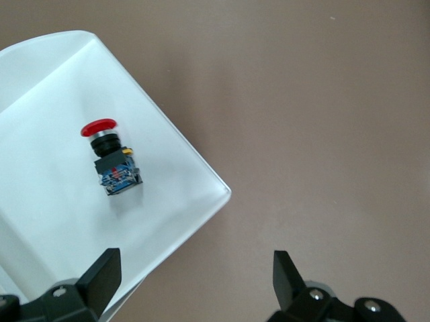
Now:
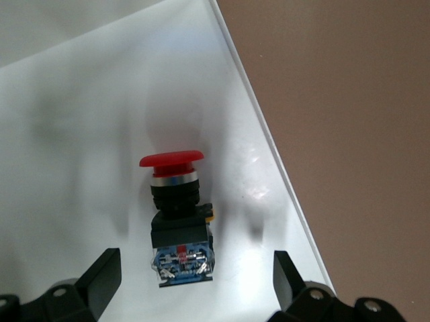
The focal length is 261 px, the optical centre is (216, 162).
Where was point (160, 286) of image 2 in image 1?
[108, 194]
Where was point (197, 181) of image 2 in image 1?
[115, 134]
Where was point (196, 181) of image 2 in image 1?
[115, 134]
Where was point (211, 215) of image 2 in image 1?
[128, 149]
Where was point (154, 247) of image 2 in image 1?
[98, 173]
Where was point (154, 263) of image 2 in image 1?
[101, 183]
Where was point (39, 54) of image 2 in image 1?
[17, 99]
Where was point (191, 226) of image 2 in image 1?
[115, 155]
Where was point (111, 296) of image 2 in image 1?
on the gripper
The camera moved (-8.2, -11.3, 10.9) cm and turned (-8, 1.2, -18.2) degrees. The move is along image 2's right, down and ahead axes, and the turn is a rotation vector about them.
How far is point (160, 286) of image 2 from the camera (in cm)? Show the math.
Match in image 1: (108, 194)
Lens distortion: small
Without the rotation = (108, 194) rotated by (8, -1.2, 18.2) degrees = (103, 122)
Shift in y = 122 − 286 = -164 px
Pixels from centre = 122 − 162 = -40 px
Depth = (focal length × move down − pixels from centre × move ahead) ÷ shift = (261 × (-11.3) − (-40) × 10.9) ÷ (-164) = (-2949.3 − (-436)) ÷ (-164) = -2513.3 ÷ (-164) = 15.3 cm
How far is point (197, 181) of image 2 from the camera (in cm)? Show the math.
Match in image 1: (115, 134)
Lens distortion: small
Without the rotation = (115, 134) rotated by (8, -1.2, 18.2) degrees = (126, 64)
Shift in y = 64 − 181 = -117 px
Pixels from centre = 64 − 162 = -98 px
Depth = (focal length × move down − pixels from centre × move ahead) ÷ shift = (261 × (-11.3) − (-98) × 10.9) ÷ (-117) = (-2949.3 − (-1068.2)) ÷ (-117) = -1881.1 ÷ (-117) = 16.1 cm
